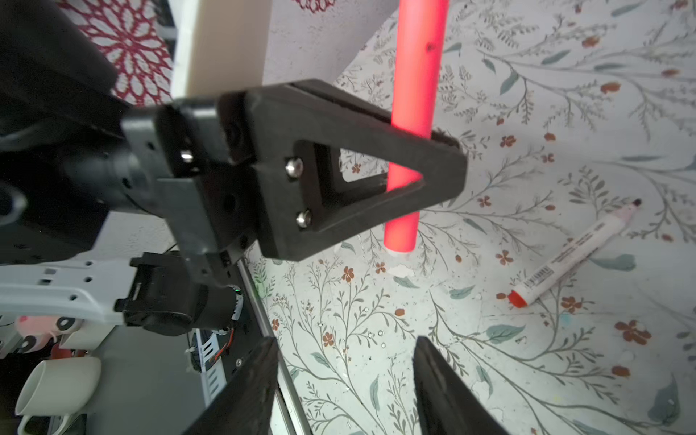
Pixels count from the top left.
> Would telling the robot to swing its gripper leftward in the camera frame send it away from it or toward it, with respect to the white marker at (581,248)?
away from it
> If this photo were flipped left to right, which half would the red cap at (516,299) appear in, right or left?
left
